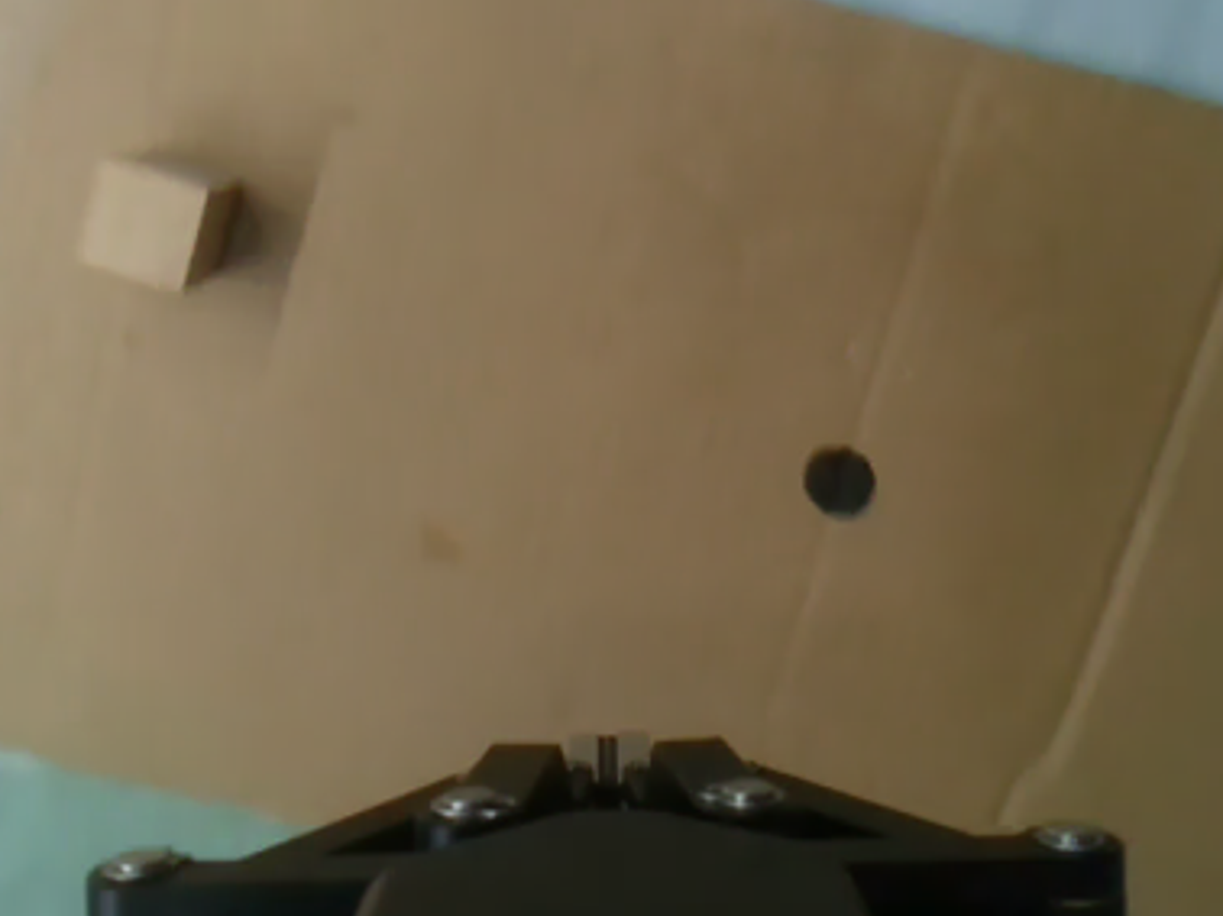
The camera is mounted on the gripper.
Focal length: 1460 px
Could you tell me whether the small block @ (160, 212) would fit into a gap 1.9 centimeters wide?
No.
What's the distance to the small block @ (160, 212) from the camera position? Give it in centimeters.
39.2 centimeters.
